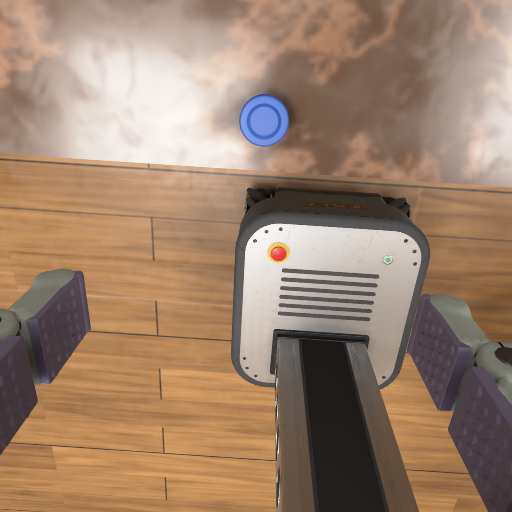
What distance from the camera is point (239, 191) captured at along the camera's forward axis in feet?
3.59

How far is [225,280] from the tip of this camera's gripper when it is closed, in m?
1.07

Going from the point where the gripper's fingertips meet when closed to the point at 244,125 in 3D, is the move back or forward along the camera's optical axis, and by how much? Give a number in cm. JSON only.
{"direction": "forward", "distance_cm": 13.6}

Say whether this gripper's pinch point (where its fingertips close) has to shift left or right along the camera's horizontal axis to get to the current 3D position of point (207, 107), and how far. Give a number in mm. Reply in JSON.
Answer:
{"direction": "left", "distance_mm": 30}

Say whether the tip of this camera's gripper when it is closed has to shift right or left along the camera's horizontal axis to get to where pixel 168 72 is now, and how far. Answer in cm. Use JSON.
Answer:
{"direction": "left", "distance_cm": 5.5}

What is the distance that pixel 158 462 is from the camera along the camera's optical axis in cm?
155.1

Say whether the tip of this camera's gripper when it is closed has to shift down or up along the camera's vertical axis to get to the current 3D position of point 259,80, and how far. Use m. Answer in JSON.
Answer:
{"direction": "up", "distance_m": 0.131}

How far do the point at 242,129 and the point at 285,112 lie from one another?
0.097ft

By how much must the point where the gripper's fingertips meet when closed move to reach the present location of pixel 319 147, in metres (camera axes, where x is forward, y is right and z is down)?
(0.151, 0.045, -0.092)

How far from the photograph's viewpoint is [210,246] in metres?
1.16

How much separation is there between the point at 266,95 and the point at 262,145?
1.23 inches

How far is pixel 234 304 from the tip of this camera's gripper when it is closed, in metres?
0.82

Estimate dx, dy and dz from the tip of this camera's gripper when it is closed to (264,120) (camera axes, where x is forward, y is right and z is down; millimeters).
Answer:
(136, 7, -106)

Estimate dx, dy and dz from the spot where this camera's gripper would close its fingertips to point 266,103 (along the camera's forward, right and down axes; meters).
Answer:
(0.130, 0.009, -0.115)

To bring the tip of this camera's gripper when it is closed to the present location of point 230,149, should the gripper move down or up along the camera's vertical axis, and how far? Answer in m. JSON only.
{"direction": "up", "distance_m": 0.091}

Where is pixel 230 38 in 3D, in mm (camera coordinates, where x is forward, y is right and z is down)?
(263, -16, -135)

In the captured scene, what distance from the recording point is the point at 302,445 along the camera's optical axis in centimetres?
70.1

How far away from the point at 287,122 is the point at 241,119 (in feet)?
0.10

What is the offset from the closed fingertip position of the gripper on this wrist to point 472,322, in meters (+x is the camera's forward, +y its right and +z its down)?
(-0.019, 0.063, 0.001)

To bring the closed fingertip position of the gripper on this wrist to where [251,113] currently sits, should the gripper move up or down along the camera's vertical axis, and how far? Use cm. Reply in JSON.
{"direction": "up", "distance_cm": 11.0}
